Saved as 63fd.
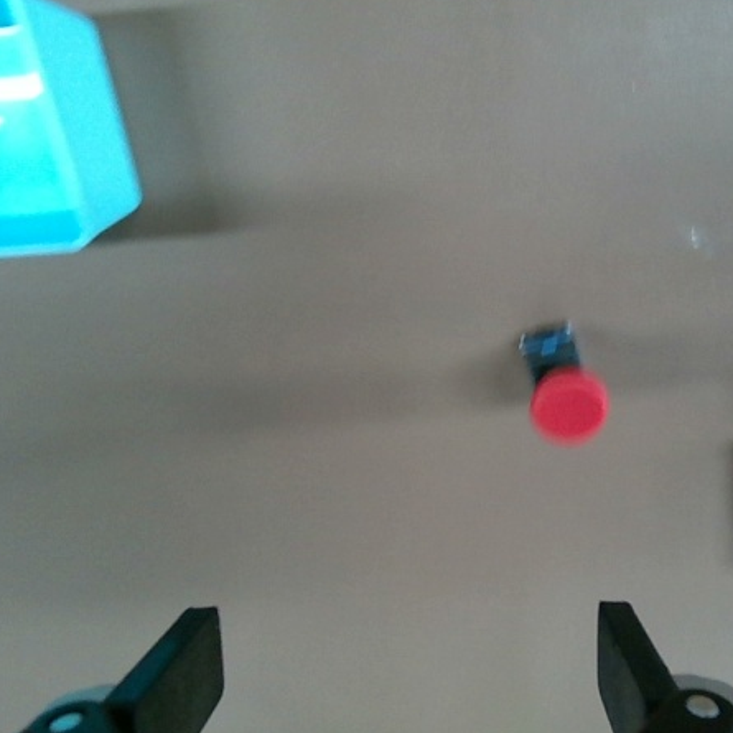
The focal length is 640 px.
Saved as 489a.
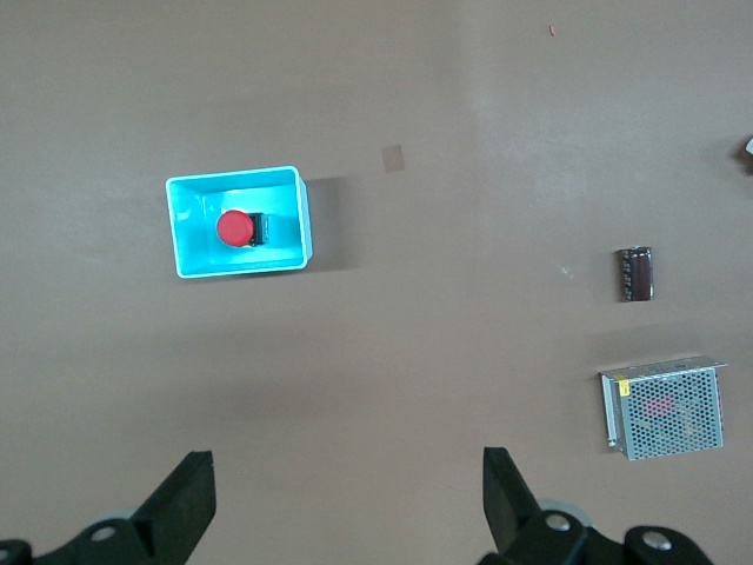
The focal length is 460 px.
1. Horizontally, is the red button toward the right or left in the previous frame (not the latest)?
right
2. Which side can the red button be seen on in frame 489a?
left
